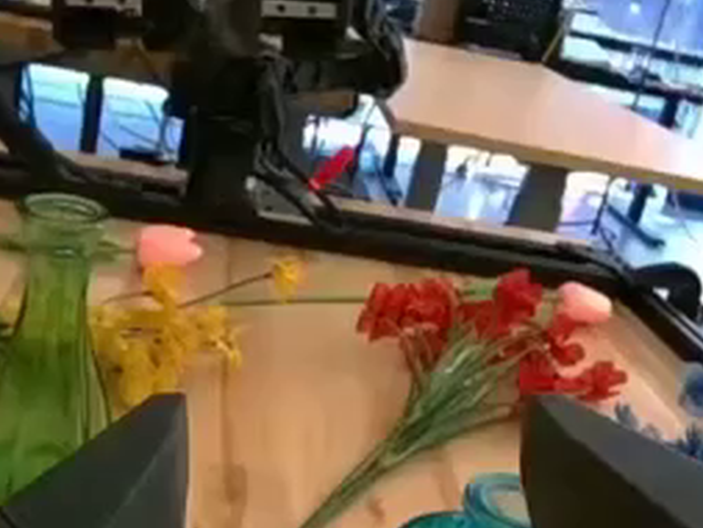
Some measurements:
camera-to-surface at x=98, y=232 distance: 36.4 cm
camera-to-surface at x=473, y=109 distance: 178.5 cm
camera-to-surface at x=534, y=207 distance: 175.9 cm
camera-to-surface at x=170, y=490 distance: 8.9 cm
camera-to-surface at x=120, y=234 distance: 71.5 cm
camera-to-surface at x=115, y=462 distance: 8.3 cm
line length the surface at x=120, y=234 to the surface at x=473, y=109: 118.3 cm
